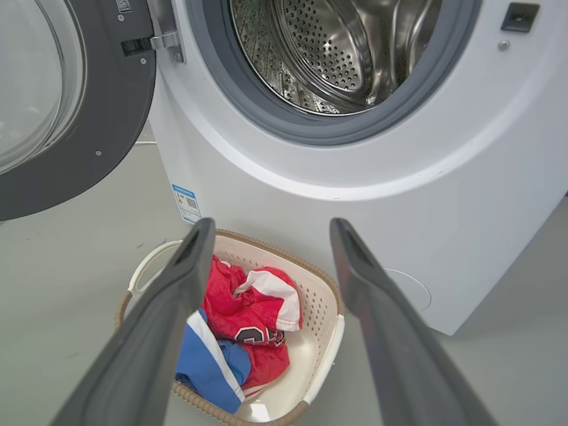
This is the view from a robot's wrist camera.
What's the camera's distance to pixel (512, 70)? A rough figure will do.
10 inches
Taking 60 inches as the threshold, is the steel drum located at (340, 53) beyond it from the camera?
no
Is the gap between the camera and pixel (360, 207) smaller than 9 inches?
no
